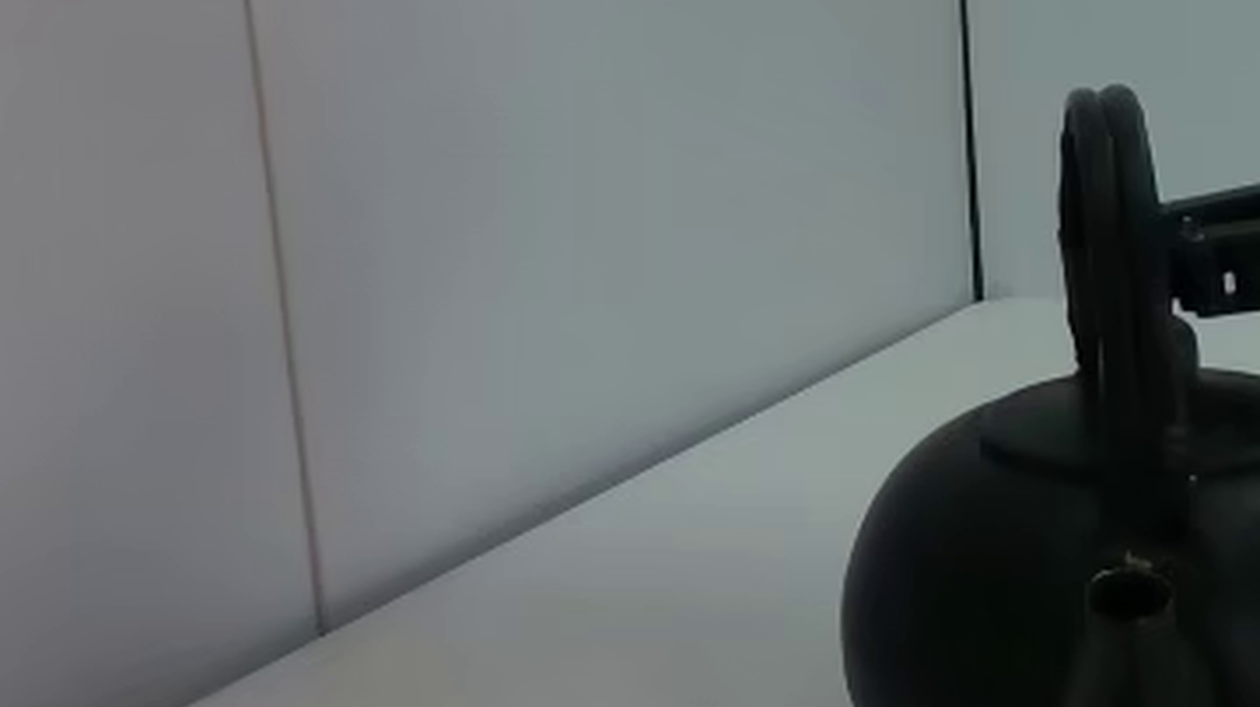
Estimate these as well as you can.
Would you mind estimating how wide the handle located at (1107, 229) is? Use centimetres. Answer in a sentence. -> The real-world width of the handle located at (1107, 229) is close to 1.9 cm.
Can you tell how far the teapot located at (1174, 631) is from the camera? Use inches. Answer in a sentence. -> The distance between the lens and the teapot located at (1174, 631) is 15.7 in.
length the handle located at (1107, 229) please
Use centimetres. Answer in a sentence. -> From one end to the other, the handle located at (1107, 229) is roughly 7.5 cm.
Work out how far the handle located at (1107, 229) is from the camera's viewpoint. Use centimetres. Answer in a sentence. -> The distance between the lens and the handle located at (1107, 229) is 41.0 cm.
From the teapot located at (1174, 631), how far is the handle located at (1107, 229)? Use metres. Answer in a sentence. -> A string stretched from the teapot located at (1174, 631) to the handle located at (1107, 229) would measure 0.077 m.
